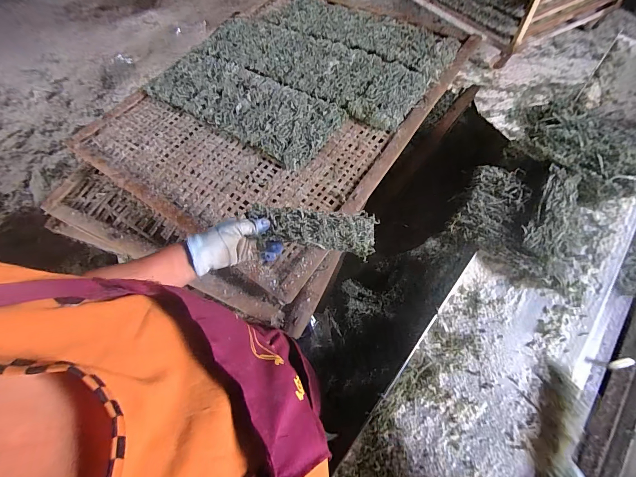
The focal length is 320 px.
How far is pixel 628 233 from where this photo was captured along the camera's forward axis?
620mm

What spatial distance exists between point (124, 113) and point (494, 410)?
115.0cm

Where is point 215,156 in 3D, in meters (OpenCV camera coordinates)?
(-0.263, -0.211, 0.812)

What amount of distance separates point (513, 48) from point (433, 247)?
1709 mm

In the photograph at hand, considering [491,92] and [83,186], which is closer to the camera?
[83,186]

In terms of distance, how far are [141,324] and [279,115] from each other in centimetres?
69.7

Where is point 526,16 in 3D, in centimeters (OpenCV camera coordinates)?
(134.2, -142.6, 203.3)

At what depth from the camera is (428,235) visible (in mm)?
852

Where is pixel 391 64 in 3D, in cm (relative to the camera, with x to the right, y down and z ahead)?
(20.8, -49.2, 89.5)

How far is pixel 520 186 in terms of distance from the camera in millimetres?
629

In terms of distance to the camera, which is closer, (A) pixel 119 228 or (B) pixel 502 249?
(B) pixel 502 249

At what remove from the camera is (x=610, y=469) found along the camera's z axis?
46.5 centimetres

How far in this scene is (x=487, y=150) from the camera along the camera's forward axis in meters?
1.036

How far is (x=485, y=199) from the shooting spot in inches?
24.75

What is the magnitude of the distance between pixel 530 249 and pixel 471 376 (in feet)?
0.808

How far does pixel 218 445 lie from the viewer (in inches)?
8.64

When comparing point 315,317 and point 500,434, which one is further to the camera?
point 315,317

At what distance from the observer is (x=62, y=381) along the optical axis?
0.620 ft

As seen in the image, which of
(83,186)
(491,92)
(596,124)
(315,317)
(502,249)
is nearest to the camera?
(502,249)

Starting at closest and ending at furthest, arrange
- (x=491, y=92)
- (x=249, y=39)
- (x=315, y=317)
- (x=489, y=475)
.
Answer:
1. (x=489, y=475)
2. (x=249, y=39)
3. (x=315, y=317)
4. (x=491, y=92)

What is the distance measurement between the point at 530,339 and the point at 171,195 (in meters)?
0.802

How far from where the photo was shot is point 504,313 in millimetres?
556

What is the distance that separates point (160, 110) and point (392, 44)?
71.2cm
